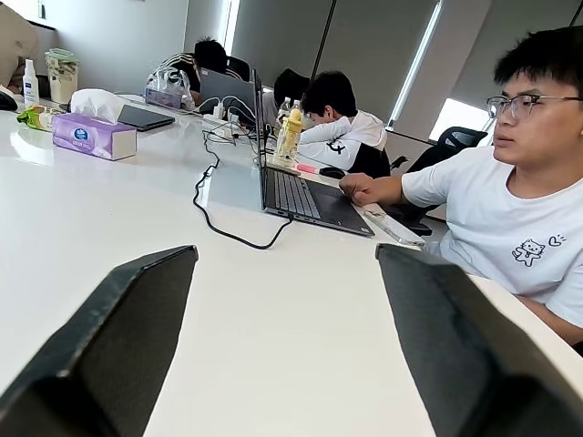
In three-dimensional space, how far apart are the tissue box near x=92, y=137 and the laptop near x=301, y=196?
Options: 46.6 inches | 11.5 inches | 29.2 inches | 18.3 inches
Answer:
18.3 inches
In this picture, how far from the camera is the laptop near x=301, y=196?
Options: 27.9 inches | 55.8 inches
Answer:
27.9 inches
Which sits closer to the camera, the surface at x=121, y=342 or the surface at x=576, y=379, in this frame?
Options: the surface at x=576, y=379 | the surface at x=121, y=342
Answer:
the surface at x=121, y=342
